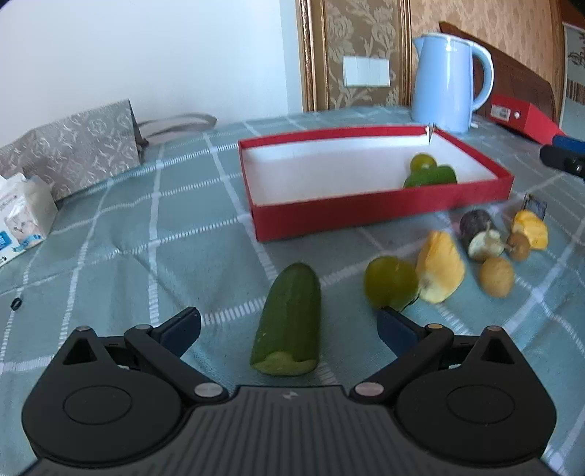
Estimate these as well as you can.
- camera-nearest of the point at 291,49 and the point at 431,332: point at 431,332
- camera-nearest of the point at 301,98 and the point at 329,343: point at 329,343
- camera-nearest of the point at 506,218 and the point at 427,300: point at 427,300
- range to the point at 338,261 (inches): 8.0
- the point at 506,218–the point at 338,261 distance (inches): 8.5
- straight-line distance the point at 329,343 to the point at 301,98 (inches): 26.3
